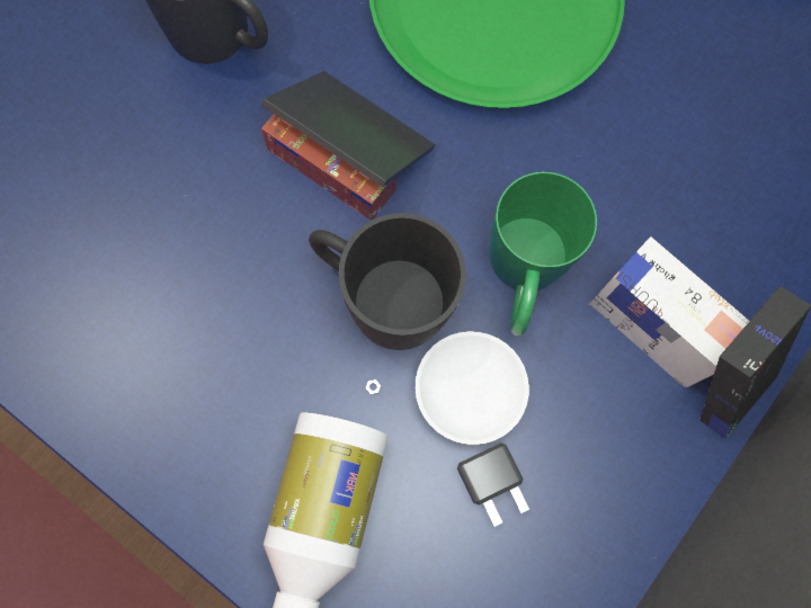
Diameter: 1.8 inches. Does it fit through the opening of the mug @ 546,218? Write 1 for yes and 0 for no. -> 1
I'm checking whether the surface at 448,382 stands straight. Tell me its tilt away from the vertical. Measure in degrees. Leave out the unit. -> 90
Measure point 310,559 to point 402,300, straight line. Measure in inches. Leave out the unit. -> 8.2
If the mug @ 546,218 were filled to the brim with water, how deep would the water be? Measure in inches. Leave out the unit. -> 3.1
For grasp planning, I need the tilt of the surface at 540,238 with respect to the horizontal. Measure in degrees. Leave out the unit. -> 0
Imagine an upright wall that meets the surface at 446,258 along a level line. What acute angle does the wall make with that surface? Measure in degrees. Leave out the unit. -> 4
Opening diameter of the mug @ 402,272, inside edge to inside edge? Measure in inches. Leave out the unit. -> 3.2
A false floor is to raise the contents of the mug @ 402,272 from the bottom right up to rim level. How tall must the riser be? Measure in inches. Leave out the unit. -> 3.1
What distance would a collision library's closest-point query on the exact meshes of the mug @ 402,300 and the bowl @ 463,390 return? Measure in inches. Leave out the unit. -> 0.2
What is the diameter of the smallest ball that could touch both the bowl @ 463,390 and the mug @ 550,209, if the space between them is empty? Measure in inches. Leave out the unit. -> 0.5
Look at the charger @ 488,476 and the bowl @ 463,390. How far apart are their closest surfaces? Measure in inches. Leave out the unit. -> 0.3
